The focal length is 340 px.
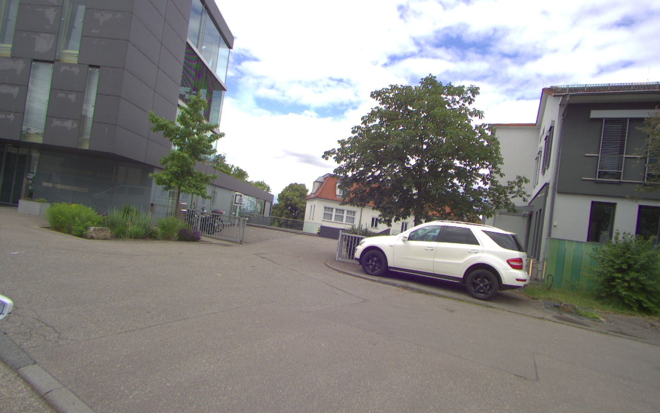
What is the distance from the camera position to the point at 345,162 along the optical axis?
14480mm

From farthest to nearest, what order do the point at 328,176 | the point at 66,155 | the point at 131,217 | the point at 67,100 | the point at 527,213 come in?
the point at 328,176 → the point at 527,213 → the point at 66,155 → the point at 67,100 → the point at 131,217

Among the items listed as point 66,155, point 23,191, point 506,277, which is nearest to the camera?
point 506,277

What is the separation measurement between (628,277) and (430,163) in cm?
652

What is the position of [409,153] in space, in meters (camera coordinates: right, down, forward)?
(3.02, -2.31, 13.10)

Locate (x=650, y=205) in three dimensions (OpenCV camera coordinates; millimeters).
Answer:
(12241, -365, 13027)

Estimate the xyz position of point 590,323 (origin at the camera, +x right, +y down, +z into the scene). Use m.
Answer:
(5.79, 2.31, 7.58)

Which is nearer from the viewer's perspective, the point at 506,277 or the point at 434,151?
the point at 506,277

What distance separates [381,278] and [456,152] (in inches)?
200

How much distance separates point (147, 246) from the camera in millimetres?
9682

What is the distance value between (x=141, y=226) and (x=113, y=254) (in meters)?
4.33

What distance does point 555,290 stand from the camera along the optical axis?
419 inches

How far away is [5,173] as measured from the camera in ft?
54.9

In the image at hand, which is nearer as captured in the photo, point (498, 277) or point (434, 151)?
point (498, 277)

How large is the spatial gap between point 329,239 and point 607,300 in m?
20.7

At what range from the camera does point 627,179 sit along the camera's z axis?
1327 centimetres

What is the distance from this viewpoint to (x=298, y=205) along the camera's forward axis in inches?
2734

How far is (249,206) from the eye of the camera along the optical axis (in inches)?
1417

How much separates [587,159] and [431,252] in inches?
385

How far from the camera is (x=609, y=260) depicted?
993 cm

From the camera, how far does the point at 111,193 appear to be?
1657cm

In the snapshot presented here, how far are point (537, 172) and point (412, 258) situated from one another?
660 inches

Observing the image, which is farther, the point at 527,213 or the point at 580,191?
the point at 527,213
